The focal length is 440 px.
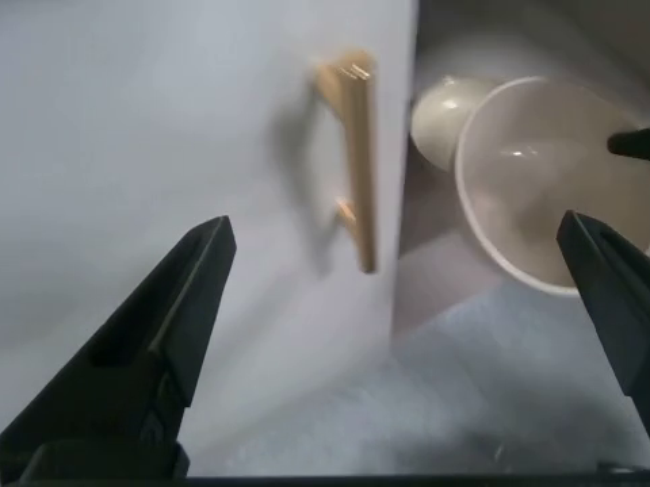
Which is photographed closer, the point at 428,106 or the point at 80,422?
the point at 80,422

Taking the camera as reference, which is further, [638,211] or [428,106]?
[428,106]

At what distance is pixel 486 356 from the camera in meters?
0.708

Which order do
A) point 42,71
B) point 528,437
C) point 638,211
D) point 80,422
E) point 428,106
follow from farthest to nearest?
point 528,437, point 428,106, point 638,211, point 42,71, point 80,422

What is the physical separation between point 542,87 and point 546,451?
1.992ft

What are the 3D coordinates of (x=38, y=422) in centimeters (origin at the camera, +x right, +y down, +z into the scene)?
(-4.4, 2.8, 7.2)

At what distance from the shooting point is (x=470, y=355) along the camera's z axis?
0.709 meters

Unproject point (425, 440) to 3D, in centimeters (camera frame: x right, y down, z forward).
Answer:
(15.7, 30.6, 67.0)

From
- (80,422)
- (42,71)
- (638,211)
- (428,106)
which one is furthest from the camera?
(428,106)

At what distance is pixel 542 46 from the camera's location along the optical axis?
1.646 feet

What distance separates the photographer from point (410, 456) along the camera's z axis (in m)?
0.663

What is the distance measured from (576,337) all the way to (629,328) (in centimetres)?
74.4

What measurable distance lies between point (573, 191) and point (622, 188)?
3.1 centimetres

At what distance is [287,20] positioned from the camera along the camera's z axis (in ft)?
0.466

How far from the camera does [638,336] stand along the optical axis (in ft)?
0.276

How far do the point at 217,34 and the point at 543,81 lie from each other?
236 millimetres

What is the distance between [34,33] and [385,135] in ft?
0.474

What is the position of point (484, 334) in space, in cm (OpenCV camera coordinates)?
(26.7, 15.3, 71.9)

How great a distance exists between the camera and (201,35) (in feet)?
0.428

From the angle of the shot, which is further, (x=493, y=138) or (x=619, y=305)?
(x=493, y=138)

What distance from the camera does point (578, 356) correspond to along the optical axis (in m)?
0.709

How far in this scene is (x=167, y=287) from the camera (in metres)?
0.101
